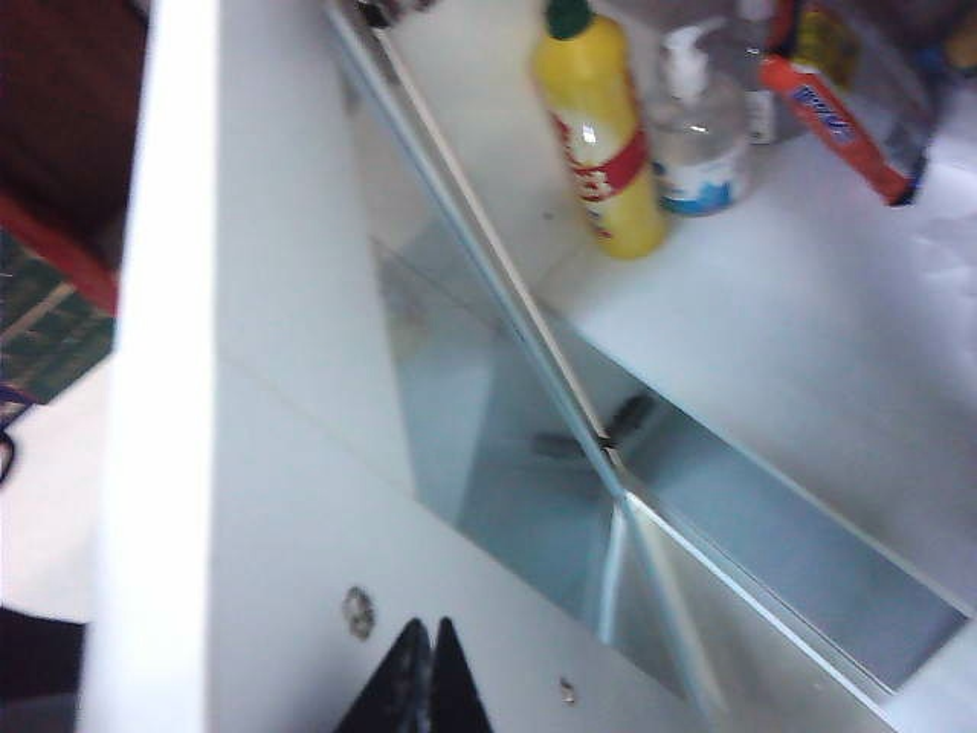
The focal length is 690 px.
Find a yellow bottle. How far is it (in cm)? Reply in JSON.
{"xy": [582, 72], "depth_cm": 42.9}
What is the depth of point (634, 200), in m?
0.517
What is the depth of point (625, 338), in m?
0.547
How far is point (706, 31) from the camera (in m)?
0.450
